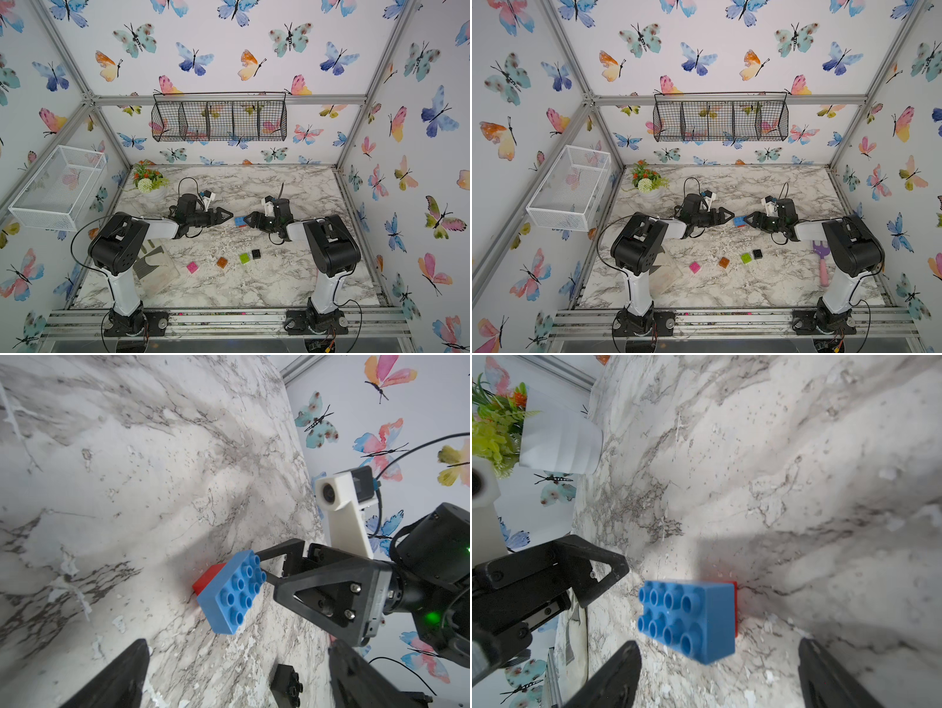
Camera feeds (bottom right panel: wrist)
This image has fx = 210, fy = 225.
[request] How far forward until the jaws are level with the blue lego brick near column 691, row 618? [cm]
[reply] About 1.6 centimetres
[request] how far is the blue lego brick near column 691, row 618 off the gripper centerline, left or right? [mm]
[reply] 12 millimetres to the left
